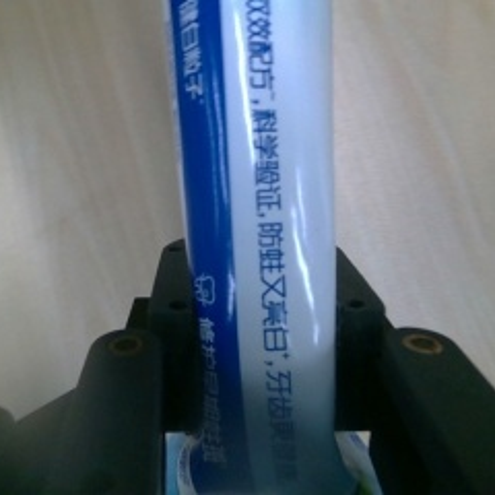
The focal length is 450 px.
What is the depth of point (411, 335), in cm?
7.5
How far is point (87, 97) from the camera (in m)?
0.196
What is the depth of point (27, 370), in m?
0.193
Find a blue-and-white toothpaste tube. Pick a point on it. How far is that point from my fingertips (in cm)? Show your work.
Where the fingertips would meet: pixel (245, 273), depth ≈ 11.2 cm
Blue-and-white toothpaste tube: pixel (250, 46), depth ≈ 6.6 cm
Ahead = object depth - fingertip depth = 6.6 - 11.2 = -4.6 cm
Right of the fingertips ≈ -0.3 cm
Down from the fingertips ≈ -3.6 cm
Distance = √(ahead² + right² + down²) = √((-4.6)² + (-0.3)² + (-3.6)²) = 5.8 cm
